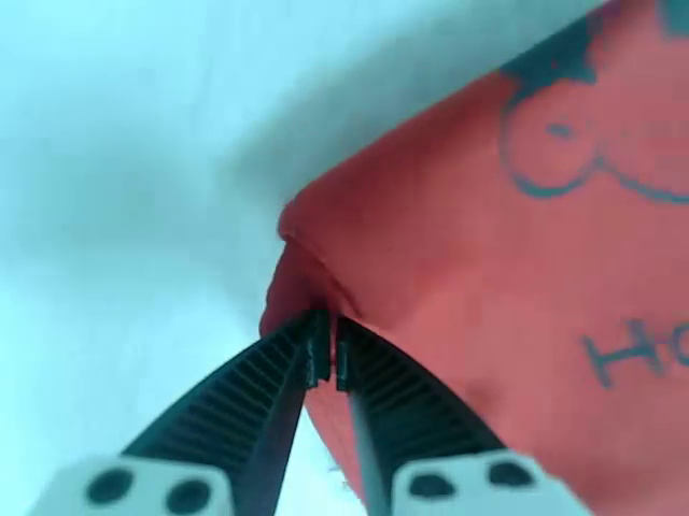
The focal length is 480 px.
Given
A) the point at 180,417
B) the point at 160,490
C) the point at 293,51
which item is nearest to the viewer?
the point at 160,490

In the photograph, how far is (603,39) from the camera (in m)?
0.13

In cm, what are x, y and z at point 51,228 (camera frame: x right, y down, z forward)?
(-9.0, -0.9, 14.3)

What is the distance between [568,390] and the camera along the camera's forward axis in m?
0.16

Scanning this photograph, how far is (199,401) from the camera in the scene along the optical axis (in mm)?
95

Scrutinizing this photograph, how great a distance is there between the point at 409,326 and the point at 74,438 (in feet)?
0.39

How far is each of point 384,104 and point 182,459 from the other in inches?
4.09

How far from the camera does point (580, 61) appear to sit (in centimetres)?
13.1

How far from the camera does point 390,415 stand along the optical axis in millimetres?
93

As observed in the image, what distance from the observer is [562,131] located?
13.5cm

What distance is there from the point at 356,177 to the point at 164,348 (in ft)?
0.27

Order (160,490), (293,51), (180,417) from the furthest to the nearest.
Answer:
1. (293,51)
2. (180,417)
3. (160,490)

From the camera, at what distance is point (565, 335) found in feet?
0.51

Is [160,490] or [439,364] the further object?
[439,364]

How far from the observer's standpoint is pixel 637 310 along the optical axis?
6.06 inches

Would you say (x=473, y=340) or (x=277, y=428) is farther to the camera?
(x=473, y=340)

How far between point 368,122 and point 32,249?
0.11 m

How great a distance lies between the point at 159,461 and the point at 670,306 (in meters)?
0.15

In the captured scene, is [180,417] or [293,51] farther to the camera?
[293,51]

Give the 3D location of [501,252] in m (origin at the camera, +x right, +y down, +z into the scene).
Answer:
(0.043, -0.002, 0.145)

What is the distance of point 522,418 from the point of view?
0.16 m

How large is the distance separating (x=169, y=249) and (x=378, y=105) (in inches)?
2.96

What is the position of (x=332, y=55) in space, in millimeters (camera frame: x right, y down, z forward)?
(-7, -56, 135)
